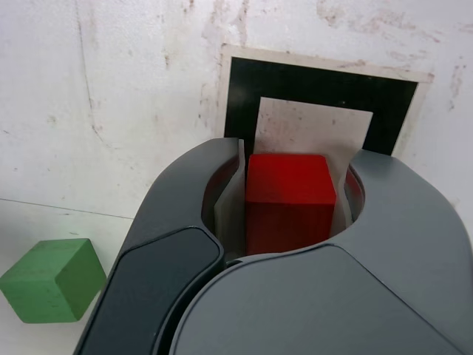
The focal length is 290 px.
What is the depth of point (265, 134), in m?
0.164
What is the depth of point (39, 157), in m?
0.183
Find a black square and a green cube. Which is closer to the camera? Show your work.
Black square: at (319, 84), depth ≈ 15.0 cm
Green cube: at (52, 279), depth ≈ 17.6 cm
Compare the depths: 15.0 < 17.6
Closer: black square
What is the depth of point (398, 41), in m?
0.139
